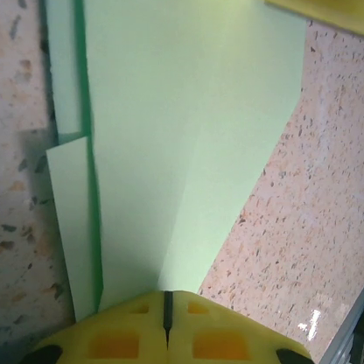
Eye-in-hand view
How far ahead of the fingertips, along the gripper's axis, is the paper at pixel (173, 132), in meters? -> The paper at pixel (173, 132) is 0.011 meters ahead.
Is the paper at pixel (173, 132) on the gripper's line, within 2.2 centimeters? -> No.
